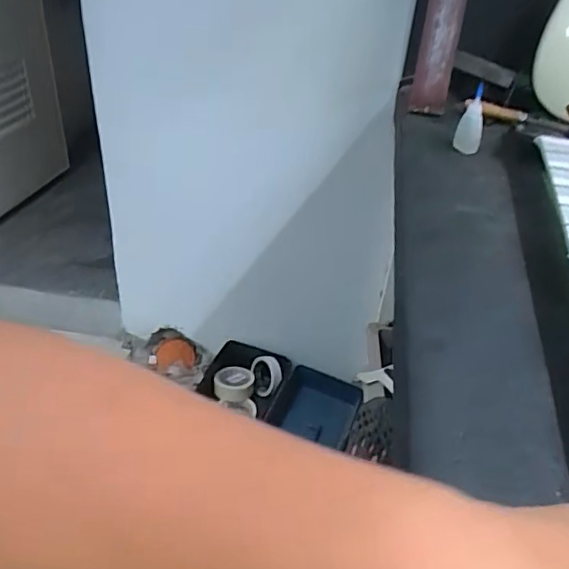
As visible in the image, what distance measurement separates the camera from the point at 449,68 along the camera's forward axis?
0.813 meters

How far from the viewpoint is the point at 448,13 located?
2.608ft

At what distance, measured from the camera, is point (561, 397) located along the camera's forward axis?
1.257 feet

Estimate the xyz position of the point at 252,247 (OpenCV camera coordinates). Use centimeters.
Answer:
(-9.5, -11.1, 166.5)

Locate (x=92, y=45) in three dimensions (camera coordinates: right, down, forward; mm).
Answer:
(-399, -496, 1142)

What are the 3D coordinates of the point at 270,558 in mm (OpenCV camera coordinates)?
(-4, 76, 154)

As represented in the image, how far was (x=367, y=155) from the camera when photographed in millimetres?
982

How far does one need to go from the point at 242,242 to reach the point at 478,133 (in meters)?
1.023

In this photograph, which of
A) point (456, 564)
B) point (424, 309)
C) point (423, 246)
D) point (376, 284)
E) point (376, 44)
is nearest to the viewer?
point (456, 564)

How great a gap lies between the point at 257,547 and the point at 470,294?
33.6 cm

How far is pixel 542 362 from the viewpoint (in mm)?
398

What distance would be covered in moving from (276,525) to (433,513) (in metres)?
0.045

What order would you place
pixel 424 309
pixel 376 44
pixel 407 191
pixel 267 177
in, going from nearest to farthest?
1. pixel 424 309
2. pixel 407 191
3. pixel 376 44
4. pixel 267 177

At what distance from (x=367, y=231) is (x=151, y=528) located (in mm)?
1001

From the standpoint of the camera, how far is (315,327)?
141.4 cm

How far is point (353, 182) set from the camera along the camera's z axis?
1036 mm

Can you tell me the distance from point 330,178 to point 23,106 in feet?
4.107

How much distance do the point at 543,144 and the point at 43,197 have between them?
5.339 feet

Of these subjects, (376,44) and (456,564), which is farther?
(376,44)

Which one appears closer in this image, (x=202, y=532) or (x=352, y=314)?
(x=202, y=532)

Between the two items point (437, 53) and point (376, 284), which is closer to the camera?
point (437, 53)

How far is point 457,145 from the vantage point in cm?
73.2

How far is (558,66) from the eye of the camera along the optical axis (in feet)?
2.684
